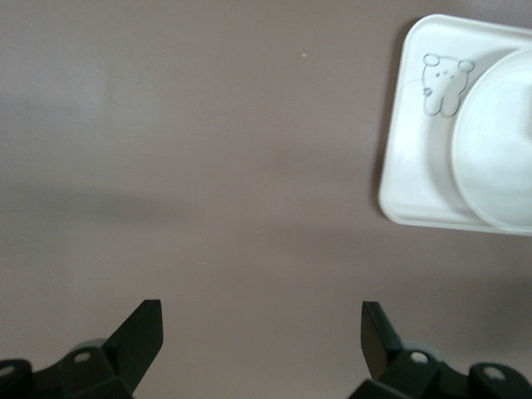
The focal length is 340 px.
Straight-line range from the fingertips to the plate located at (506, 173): 37 centimeters.
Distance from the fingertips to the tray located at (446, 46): 35 centimeters.
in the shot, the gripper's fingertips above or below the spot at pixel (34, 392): Above.
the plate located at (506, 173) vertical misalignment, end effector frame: 6 centimeters up.
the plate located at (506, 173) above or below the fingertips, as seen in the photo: Above.
